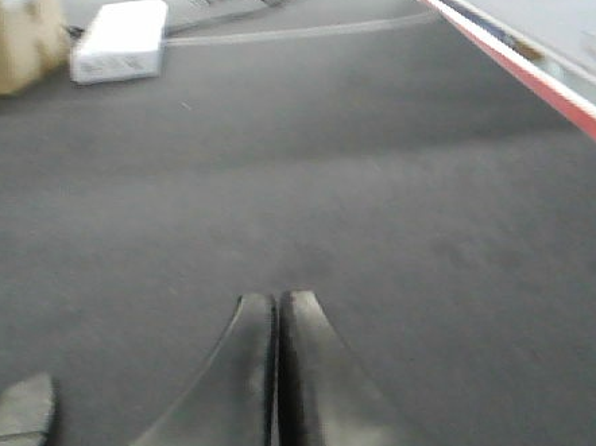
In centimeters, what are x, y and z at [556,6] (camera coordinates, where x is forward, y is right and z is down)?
(88.1, 34.0, -28.7)

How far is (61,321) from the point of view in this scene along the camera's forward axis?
476 mm

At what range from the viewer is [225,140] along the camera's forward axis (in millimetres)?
788

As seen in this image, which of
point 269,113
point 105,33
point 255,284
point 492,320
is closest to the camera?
point 492,320

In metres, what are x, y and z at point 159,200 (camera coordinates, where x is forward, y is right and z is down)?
(0.650, -0.135, -0.022)

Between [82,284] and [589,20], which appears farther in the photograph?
[589,20]

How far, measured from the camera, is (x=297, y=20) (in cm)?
150.0

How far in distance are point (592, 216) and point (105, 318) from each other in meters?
0.388

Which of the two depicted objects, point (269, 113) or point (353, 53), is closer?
point (269, 113)

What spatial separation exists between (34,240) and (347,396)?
1.829 feet

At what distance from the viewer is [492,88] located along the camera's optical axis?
2.927ft

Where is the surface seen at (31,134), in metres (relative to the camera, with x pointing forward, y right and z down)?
(0.875, -0.353, -0.118)

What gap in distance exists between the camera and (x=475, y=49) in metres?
1.104

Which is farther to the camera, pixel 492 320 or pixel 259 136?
pixel 259 136

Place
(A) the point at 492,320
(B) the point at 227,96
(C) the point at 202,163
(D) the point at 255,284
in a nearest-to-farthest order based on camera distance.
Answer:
(A) the point at 492,320 < (D) the point at 255,284 < (C) the point at 202,163 < (B) the point at 227,96

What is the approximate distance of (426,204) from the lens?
1.953 feet

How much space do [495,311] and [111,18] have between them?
1.215m

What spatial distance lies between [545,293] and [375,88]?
543 millimetres

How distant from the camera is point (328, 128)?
799 mm

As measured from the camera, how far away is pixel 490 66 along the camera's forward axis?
991mm

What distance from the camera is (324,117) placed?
2.750ft

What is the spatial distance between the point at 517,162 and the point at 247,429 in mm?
630

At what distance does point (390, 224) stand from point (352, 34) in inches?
32.54
